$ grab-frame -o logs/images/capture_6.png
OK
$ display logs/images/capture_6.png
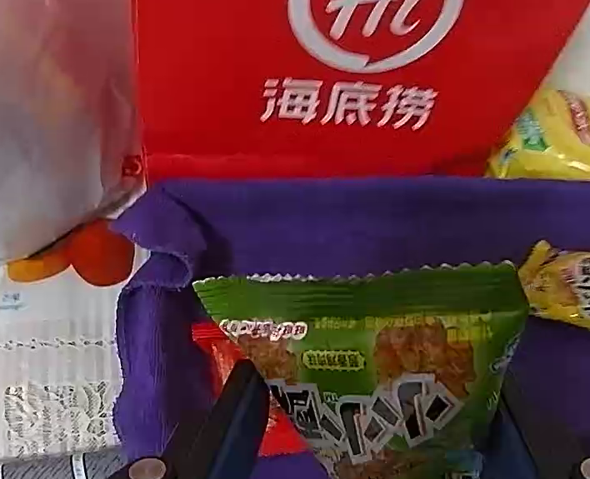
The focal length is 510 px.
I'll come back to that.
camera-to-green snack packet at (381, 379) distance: 91 mm
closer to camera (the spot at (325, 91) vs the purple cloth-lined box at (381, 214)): the spot at (325, 91)
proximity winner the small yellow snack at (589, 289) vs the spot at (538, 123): the small yellow snack at (589, 289)
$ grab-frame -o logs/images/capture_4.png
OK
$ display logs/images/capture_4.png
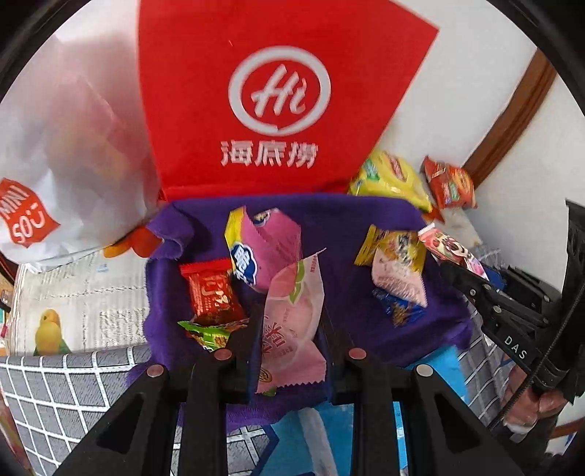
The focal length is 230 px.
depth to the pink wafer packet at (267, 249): 163 mm
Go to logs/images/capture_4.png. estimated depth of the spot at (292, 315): 106 mm
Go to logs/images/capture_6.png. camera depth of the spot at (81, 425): 228 mm
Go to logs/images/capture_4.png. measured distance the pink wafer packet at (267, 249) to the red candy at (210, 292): 63 mm
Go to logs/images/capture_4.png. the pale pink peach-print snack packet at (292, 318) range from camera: 106 mm
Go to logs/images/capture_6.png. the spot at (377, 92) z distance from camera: 263 mm
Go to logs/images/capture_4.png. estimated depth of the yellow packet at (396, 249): 235 mm
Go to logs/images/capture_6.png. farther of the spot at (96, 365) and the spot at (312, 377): the spot at (96, 365)
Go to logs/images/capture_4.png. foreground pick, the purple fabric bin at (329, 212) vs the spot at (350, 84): the spot at (350, 84)
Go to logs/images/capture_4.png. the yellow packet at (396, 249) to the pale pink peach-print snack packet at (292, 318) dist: 180 mm
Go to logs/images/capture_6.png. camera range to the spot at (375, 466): 104 mm
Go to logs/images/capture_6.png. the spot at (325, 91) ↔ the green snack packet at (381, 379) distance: 198 mm
